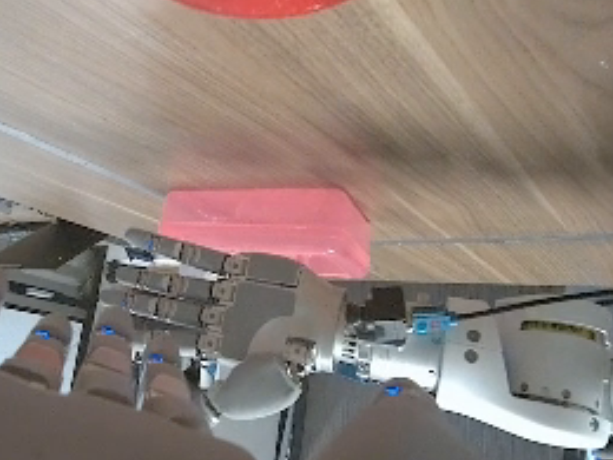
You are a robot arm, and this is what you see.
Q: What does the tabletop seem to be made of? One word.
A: Wood
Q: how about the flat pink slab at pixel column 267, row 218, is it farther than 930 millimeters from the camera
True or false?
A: False
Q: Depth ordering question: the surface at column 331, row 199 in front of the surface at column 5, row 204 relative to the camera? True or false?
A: True
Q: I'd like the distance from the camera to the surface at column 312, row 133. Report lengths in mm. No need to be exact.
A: Roughly 389 millimeters
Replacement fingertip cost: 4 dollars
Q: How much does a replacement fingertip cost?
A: 4 dollars
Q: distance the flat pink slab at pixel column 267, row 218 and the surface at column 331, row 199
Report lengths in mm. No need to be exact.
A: Roughly 62 millimeters
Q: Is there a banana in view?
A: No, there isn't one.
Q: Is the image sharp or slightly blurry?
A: Slightly blurry
